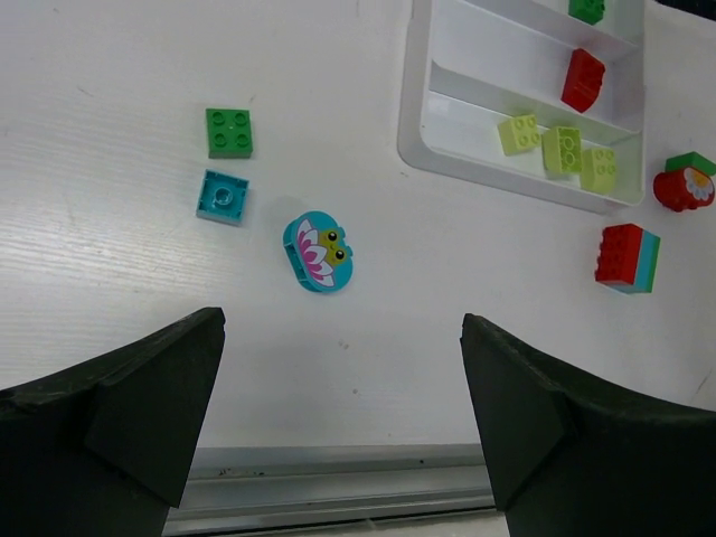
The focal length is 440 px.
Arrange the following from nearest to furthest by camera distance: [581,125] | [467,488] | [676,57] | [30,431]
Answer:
[30,431]
[467,488]
[581,125]
[676,57]

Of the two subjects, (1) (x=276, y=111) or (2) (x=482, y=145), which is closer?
(1) (x=276, y=111)

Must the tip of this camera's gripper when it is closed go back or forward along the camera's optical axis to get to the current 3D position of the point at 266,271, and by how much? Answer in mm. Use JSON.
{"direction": "forward", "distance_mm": 195}

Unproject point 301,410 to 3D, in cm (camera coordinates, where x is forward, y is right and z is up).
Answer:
(35.0, -4.5, -11.0)

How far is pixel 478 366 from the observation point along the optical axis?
129mm

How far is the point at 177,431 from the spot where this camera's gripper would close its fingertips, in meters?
0.060

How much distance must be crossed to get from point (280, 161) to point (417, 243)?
5.47 inches

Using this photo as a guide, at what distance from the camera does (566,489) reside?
0.075 meters

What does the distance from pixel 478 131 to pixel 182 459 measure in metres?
0.395

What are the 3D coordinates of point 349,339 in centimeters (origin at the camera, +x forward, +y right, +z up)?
(36.8, -0.7, -5.6)

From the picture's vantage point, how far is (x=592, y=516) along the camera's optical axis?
0.232 feet

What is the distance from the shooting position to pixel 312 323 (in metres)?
0.357

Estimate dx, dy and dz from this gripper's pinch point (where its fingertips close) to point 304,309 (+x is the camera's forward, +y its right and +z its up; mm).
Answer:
(205, -37, -13)

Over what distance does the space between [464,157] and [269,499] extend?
12.83 inches

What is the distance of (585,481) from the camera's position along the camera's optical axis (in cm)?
6.9

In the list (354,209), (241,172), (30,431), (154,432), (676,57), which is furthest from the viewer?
(676,57)

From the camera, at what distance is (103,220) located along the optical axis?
0.304 m

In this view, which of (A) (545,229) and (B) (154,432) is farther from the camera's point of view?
(A) (545,229)

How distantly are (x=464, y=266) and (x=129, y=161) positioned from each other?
29.2 centimetres

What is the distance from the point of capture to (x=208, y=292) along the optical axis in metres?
0.328

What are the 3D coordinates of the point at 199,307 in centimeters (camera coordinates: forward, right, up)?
(32.5, -11.7, -2.6)

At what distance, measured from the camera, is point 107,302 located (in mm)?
303

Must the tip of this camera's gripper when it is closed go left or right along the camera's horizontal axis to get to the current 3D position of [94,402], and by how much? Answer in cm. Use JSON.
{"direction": "left", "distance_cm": 4.1}

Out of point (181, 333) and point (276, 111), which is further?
point (276, 111)

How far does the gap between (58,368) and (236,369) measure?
0.382 feet

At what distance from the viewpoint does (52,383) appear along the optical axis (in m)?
0.083

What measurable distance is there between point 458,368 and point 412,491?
0.119 metres
